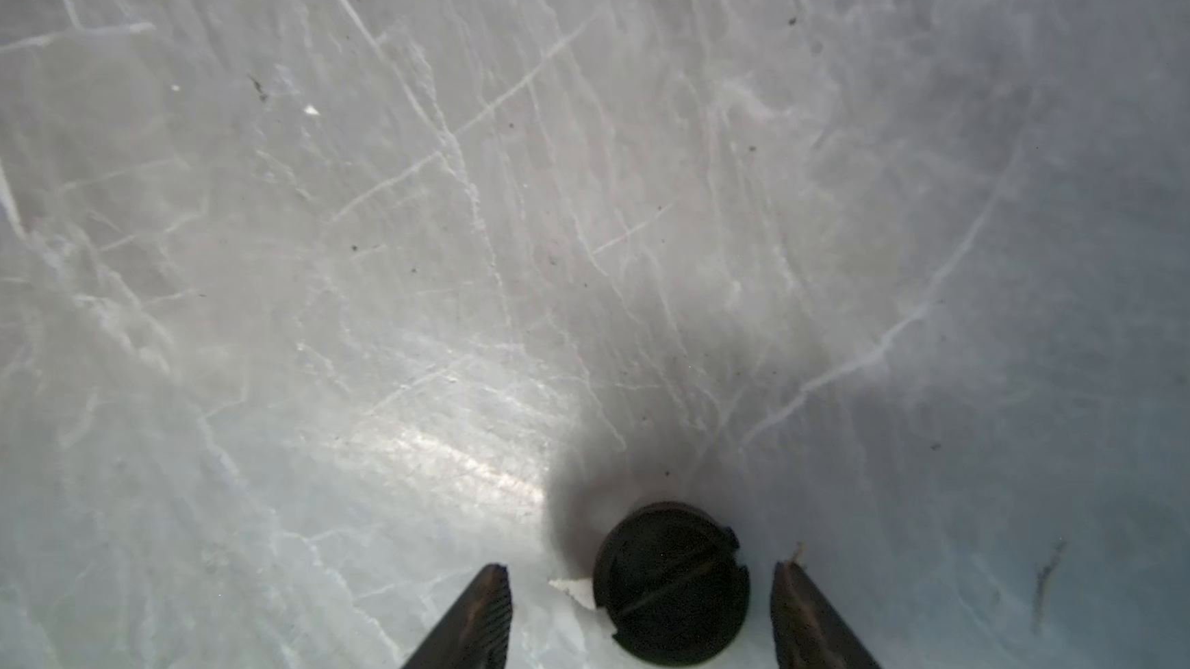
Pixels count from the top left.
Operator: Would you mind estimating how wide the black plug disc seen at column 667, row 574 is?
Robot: I'd put it at 3.3 cm.
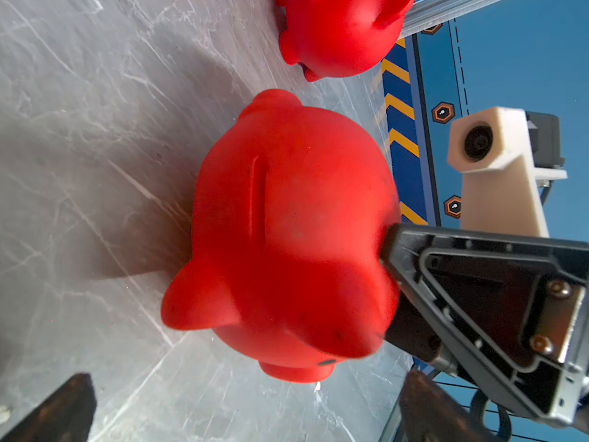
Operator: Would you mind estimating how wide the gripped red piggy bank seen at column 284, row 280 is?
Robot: I'd put it at 8.9 cm.
